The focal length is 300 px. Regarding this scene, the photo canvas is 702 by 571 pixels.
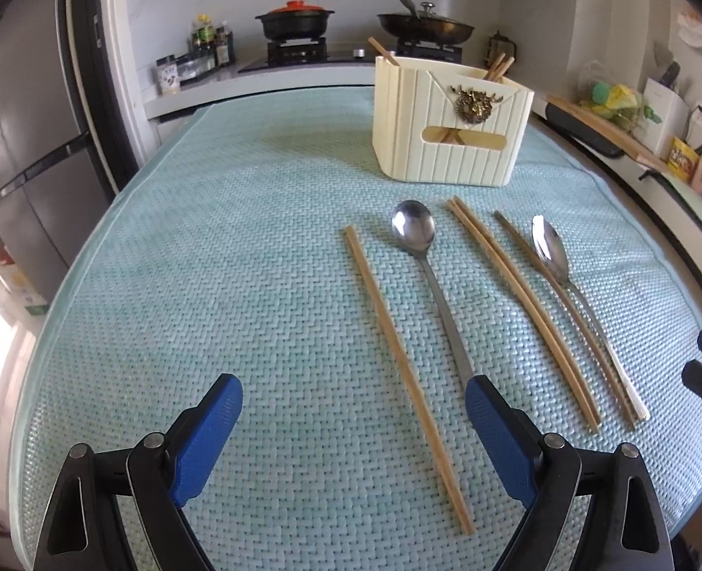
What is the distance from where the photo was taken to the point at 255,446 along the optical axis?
13.6 centimetres

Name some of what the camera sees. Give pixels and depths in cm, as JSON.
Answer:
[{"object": "single chopstick", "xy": [403, 363], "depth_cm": 16.4}, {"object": "dark-handled spoon", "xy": [428, 275], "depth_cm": 21.5}, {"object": "cream utensil holder", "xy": [452, 129], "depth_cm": 25.8}, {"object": "gold-handled spoon", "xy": [551, 248], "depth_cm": 21.7}, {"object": "teal woven mat", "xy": [209, 290], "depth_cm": 20.8}]

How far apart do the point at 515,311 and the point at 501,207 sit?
0.143m

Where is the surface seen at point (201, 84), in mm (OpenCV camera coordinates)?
(-388, -527, 583)

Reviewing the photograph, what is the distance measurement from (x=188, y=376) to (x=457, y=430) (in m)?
0.162

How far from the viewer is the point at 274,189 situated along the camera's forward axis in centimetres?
30.0

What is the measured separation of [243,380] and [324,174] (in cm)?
23.8

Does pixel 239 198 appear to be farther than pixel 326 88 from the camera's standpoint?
No

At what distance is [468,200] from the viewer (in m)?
0.287

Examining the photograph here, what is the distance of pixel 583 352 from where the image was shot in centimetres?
16.9

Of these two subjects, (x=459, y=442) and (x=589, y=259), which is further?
(x=589, y=259)

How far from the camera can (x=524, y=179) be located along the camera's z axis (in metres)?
0.336

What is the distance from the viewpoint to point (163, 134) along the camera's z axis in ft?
2.046

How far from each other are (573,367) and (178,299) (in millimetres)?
289

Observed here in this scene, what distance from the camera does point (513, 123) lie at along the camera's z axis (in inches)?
9.67

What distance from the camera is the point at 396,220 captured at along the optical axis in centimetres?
23.0

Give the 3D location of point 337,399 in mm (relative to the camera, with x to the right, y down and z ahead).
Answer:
(-7, 62, 156)
